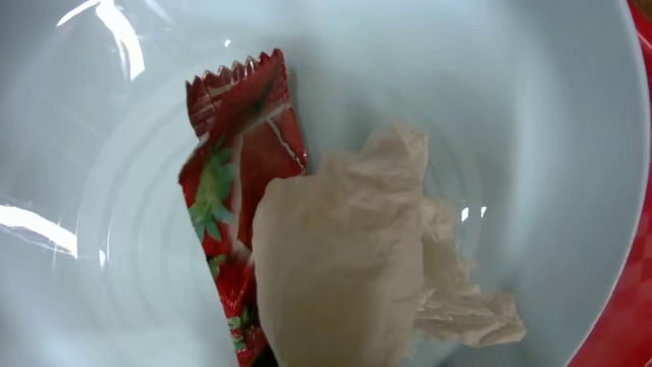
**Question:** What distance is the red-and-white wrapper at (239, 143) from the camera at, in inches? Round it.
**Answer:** 3 in

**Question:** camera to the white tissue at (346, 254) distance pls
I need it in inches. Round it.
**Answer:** 3 in

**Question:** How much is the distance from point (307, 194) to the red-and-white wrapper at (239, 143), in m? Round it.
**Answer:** 0.02 m

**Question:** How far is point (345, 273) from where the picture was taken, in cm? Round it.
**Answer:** 7 cm

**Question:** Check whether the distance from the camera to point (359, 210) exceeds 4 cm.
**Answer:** yep

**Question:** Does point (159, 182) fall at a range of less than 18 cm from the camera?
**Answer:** yep

